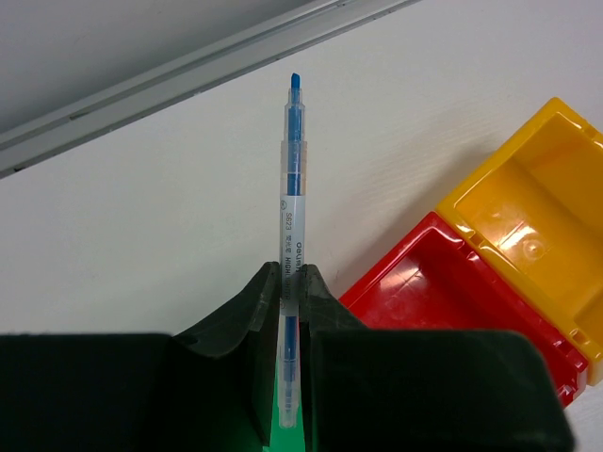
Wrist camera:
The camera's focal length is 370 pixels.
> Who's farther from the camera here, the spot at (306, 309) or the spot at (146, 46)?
the spot at (146, 46)
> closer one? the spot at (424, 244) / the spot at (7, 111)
the spot at (424, 244)
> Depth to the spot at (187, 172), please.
35.5 cm
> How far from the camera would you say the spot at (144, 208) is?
35.5 cm
